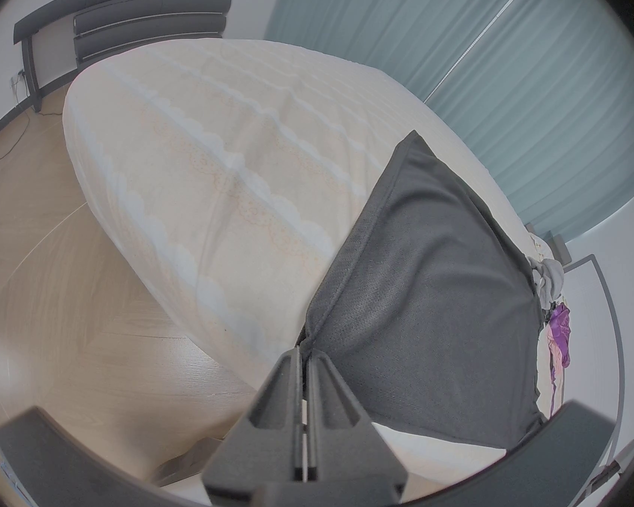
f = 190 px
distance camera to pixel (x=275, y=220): 5.0 inches
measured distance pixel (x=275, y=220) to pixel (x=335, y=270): 2.1 inches
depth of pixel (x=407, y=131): 13.9 inches
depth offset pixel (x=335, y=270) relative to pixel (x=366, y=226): -1.2 inches
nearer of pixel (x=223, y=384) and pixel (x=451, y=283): Pixel (x=451, y=283)
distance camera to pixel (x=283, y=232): 5.0 inches
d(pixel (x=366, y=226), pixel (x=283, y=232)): 2.8 inches
